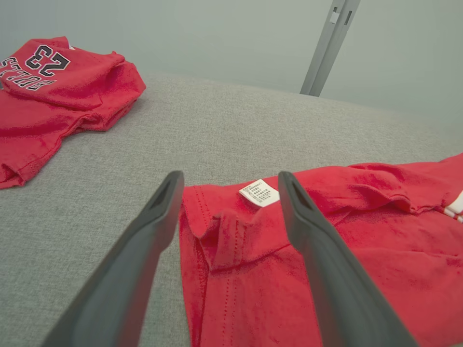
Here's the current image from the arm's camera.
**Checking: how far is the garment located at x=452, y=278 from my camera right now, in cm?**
16.5 cm

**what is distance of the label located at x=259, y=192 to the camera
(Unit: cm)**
18.8 cm

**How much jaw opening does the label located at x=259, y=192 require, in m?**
0.024 m

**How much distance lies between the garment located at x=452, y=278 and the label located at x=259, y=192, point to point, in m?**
0.155 m

